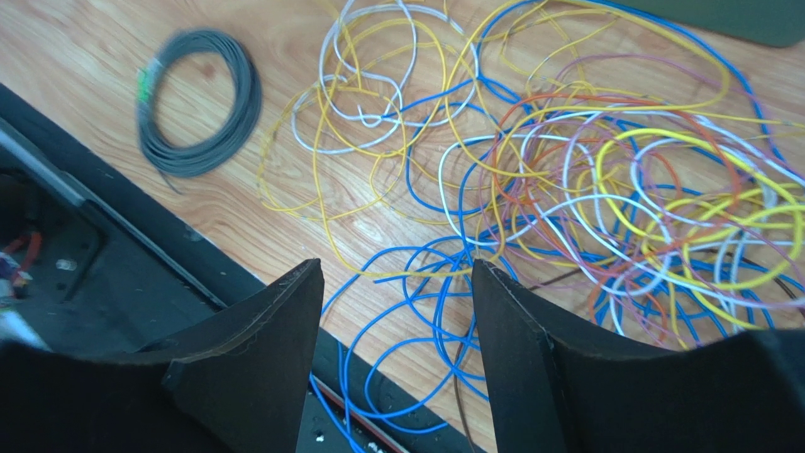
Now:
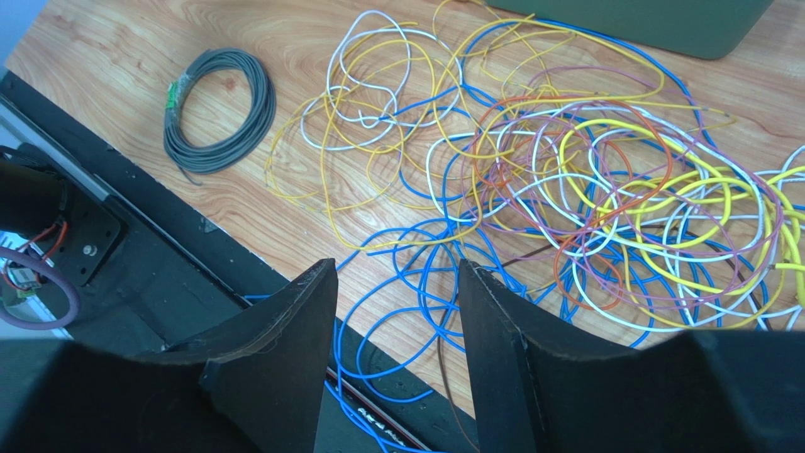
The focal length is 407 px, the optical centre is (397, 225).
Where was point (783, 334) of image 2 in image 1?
on the gripper
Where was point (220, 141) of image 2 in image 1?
[202, 139]
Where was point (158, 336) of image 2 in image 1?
hidden
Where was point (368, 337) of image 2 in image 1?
[377, 366]
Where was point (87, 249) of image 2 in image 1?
[61, 263]
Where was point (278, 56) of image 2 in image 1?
[262, 38]
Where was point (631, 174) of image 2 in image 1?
[678, 189]
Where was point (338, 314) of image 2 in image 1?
[343, 340]
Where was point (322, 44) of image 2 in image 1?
[313, 23]
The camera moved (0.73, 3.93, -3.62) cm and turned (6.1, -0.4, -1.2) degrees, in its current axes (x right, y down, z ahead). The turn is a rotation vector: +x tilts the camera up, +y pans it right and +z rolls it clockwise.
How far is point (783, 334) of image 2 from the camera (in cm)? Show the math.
Match in image 1: it moves with the camera, so can't triangulate
Depth ≈ 3.4 cm
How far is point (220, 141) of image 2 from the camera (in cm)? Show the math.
Match in image 1: (202, 139)
Lens distortion: small
With the camera's turn undone = (202, 139) rotated by (-6.1, 0.4, 1.2) degrees = (210, 180)
Parallax in y = 180 - 141 = 39 px
Pixels from centre = 180 - 225 = -45 px
Depth = (focal length × move down - pixels from centre × move ahead) / parallax = (407 × 3.93 - (-45) × (-3.62)) / 39 = (1599.51 - 162.9) / 39 = 1436.61 / 39 = 36.8 cm
